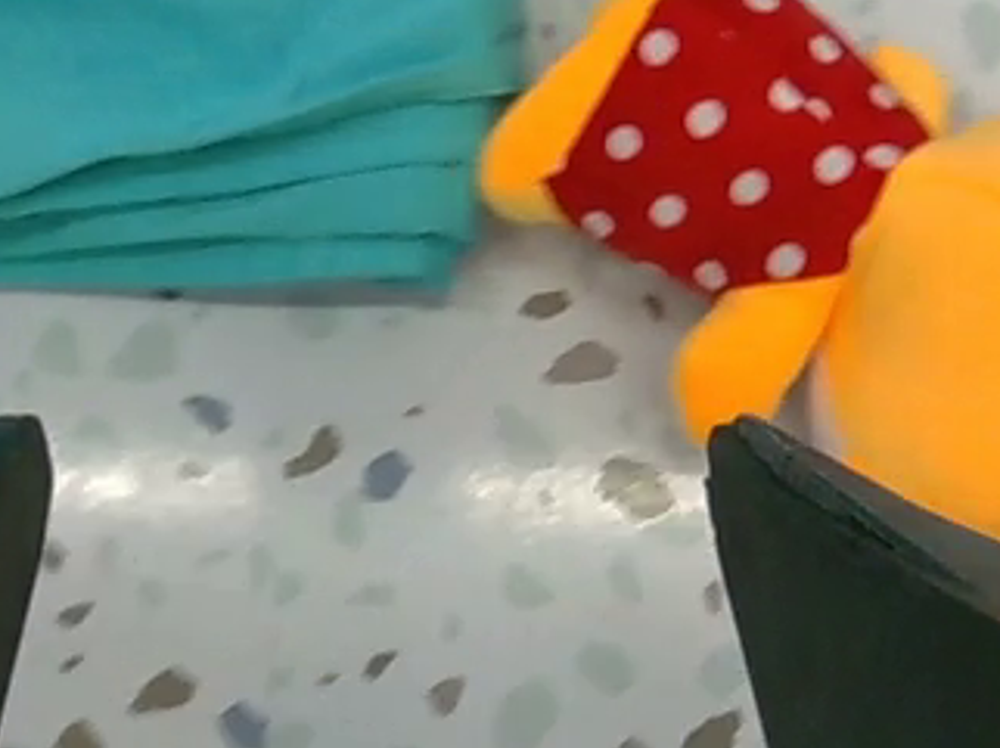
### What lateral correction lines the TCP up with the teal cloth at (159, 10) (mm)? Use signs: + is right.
-63

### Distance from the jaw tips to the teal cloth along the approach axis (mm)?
205

